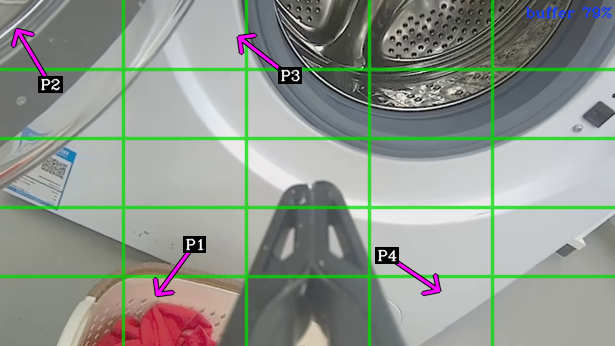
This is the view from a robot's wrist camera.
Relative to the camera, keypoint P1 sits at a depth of 0.496 metres.
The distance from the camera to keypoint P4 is 0.610 metres.
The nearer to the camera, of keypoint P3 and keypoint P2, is keypoint P2.
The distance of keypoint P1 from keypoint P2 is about 0.307 metres.
